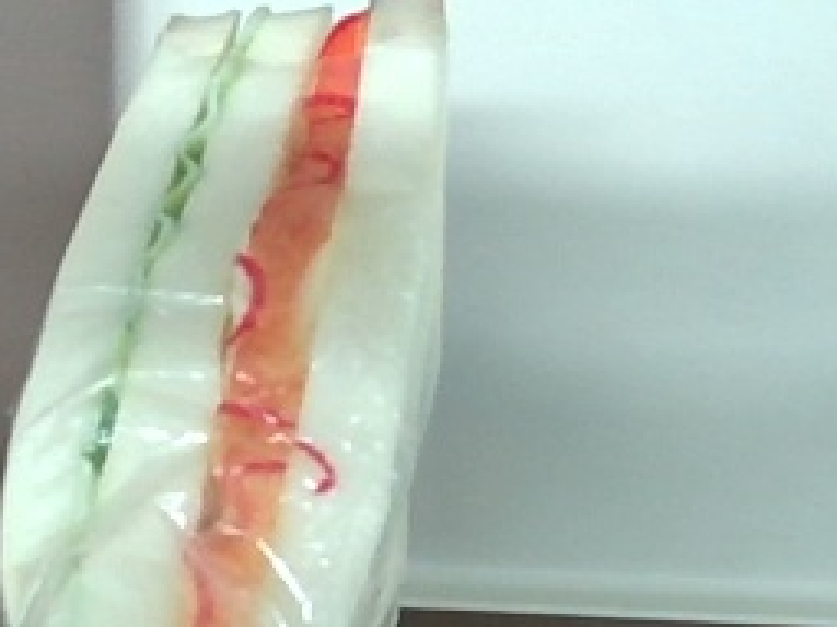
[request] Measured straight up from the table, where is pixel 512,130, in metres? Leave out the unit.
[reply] 0.000
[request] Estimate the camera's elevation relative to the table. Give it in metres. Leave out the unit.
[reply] 0.367
